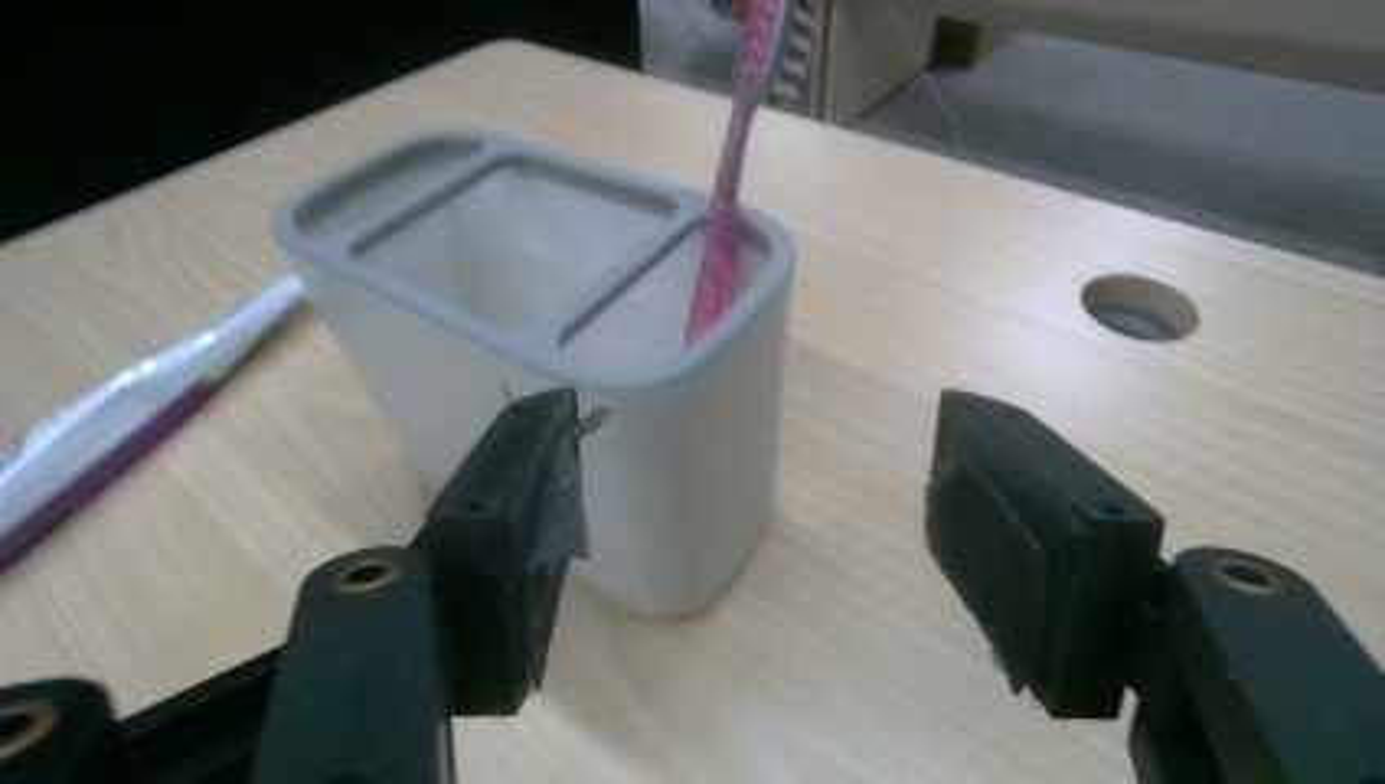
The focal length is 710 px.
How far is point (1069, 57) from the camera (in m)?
2.04
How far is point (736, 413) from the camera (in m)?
0.18
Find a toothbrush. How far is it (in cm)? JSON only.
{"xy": [89, 442], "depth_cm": 27.7}
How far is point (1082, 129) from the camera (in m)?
1.75
